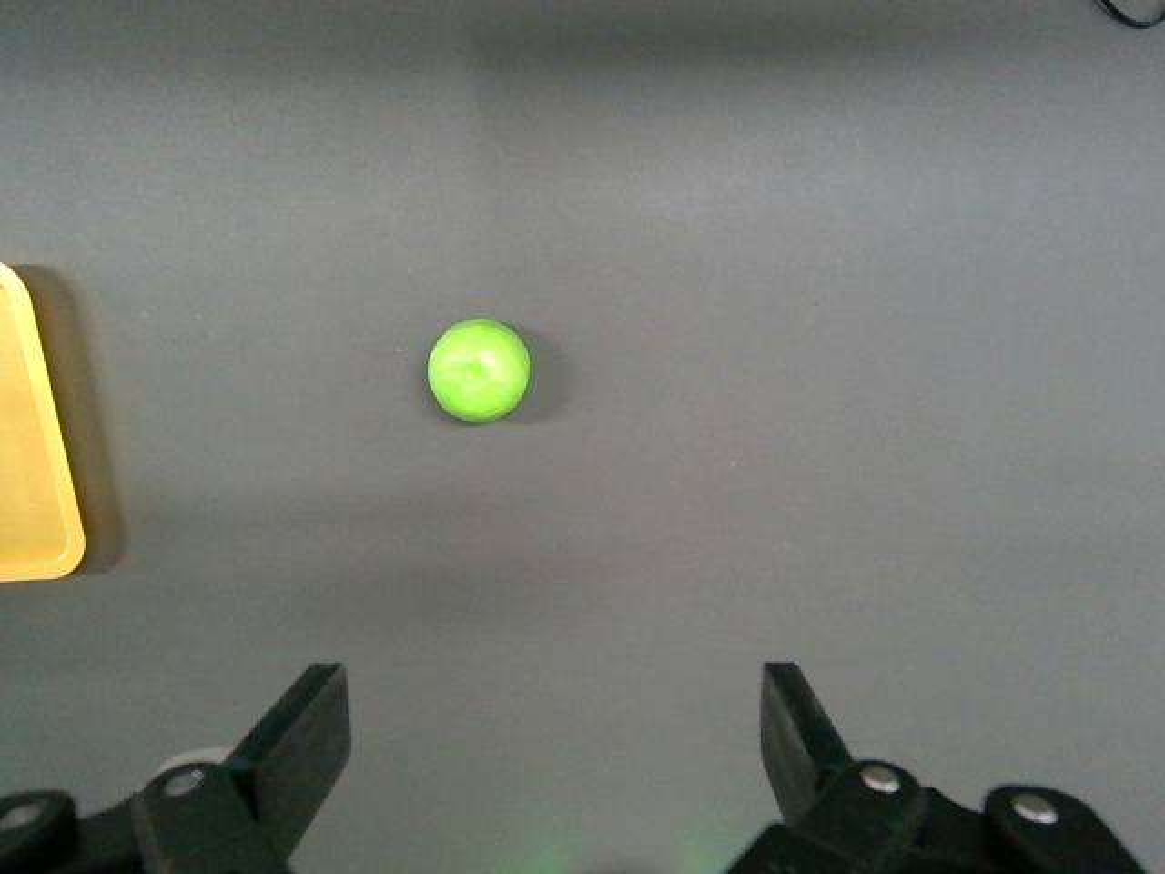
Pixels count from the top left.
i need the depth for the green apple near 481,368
50.2 centimeters.
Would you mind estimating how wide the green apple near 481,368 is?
7.5 centimeters.
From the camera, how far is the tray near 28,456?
58.9 centimeters.
